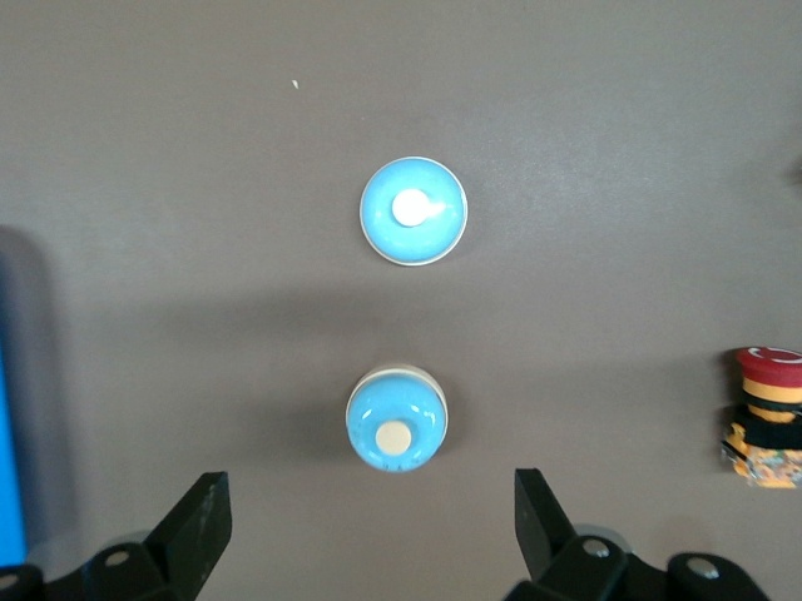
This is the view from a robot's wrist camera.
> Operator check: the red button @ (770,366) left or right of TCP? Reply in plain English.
That's right.
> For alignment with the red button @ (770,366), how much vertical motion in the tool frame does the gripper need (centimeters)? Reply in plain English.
The red button @ (770,366) is 1.1 cm up.
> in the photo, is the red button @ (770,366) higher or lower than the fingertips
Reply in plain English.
The red button @ (770,366) is higher in the photo.
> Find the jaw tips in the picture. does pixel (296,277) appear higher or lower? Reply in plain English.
Pixel (296,277) is higher in the picture.
